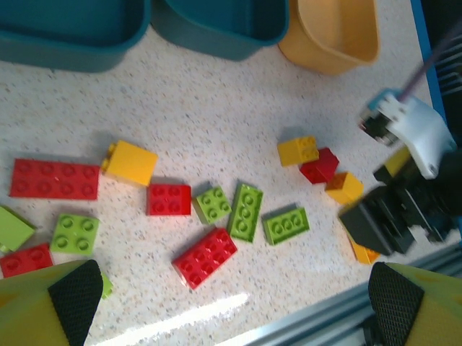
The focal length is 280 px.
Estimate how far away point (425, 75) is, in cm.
62.1
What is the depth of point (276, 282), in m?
0.35
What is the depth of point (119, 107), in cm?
28.7
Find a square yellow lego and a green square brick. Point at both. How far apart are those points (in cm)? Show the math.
Square yellow lego: at (128, 162), depth ≈ 25.3 cm
Green square brick: at (74, 236), depth ≈ 23.4 cm
Gap across the image ≈ 7.4 cm
Depth gap = 25.3 − 23.4 = 1.9 cm
Distance = √(gap across the image² + depth gap²) = √(7.4² + 1.9²) = 7.6 cm
